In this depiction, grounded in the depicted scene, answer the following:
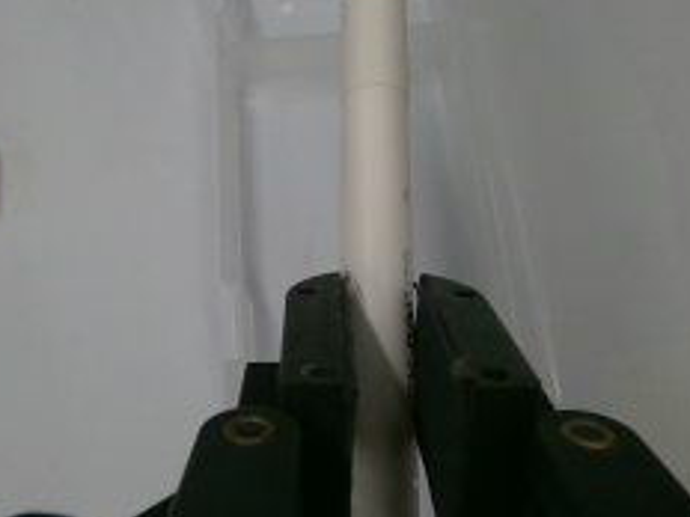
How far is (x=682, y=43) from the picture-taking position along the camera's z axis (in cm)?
21.4

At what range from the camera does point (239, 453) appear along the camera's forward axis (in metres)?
0.064

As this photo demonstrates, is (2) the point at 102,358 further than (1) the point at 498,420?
Yes

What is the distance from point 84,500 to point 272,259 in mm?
83

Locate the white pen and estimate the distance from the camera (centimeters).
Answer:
(376,158), 9.6 centimeters

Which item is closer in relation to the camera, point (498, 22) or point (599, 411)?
point (599, 411)

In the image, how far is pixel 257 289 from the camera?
187mm

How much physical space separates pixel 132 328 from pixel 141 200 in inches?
1.60

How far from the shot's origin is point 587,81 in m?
0.210

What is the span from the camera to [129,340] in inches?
7.16

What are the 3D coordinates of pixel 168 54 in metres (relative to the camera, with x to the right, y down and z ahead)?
(-0.059, -0.068, 0.216)

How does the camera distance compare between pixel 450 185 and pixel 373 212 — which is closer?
pixel 373 212

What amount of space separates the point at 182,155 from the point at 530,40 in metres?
0.119

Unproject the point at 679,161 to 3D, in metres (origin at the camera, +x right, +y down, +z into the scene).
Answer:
(0.100, -0.029, 0.200)

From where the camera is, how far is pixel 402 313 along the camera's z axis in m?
0.094

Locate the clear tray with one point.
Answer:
[634, 203]

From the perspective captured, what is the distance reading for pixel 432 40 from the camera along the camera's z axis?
216mm

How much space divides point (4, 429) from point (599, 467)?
0.165 m

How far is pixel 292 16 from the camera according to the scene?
221 millimetres
